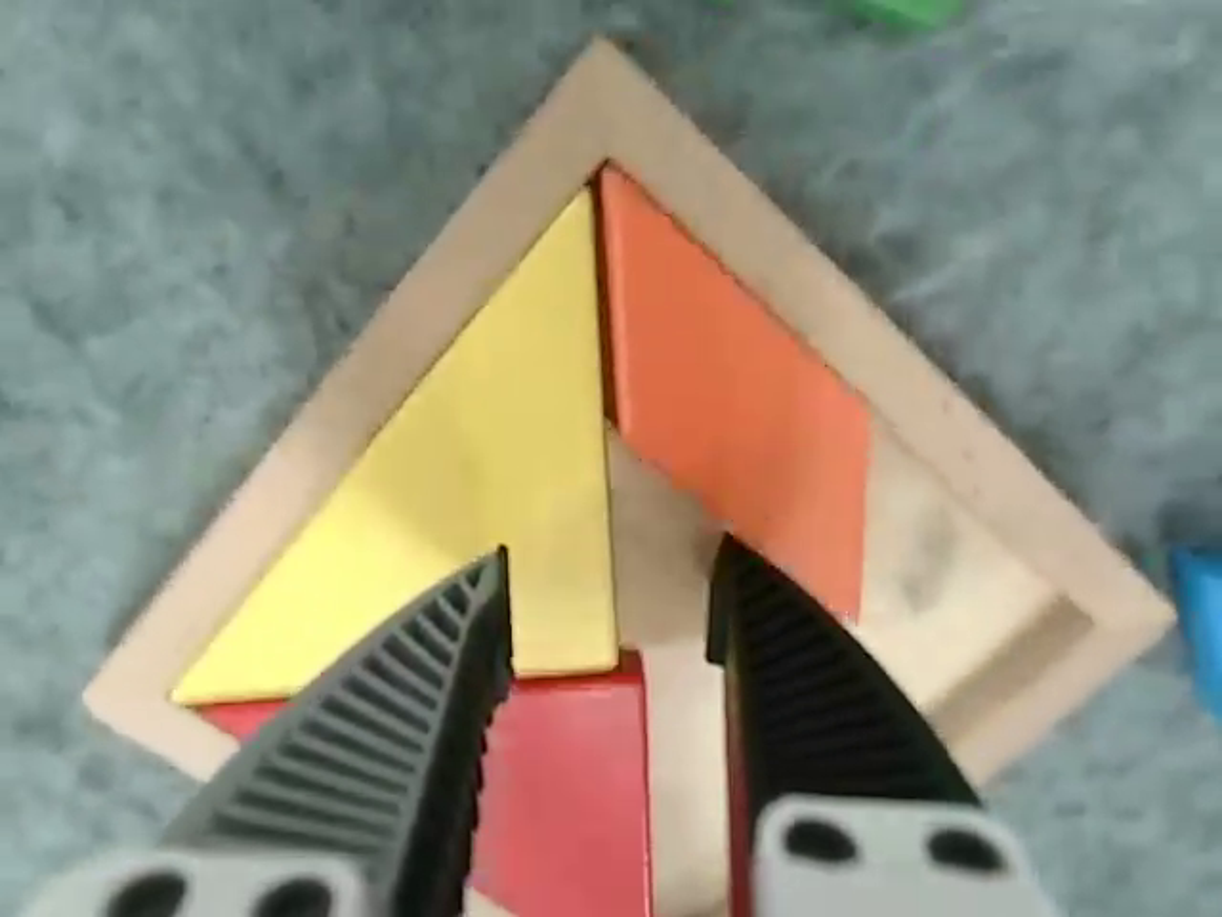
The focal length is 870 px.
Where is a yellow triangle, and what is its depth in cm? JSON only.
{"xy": [459, 499], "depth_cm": 11.7}
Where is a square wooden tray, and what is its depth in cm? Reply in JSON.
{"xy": [955, 442], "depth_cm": 11.8}
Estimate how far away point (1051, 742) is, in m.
0.138
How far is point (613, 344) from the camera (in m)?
0.112
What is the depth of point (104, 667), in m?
0.128
